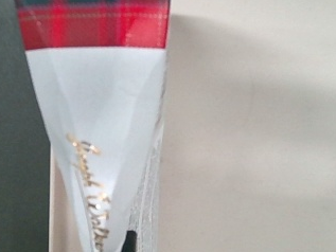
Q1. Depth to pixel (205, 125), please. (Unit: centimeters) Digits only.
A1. 26.5

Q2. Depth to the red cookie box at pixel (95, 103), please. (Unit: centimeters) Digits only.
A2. 11.3

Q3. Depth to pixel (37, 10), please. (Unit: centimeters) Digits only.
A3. 11.1

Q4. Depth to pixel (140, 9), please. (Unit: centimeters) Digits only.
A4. 11.2

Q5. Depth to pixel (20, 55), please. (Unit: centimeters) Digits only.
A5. 24.8

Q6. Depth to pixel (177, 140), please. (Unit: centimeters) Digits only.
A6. 26.6

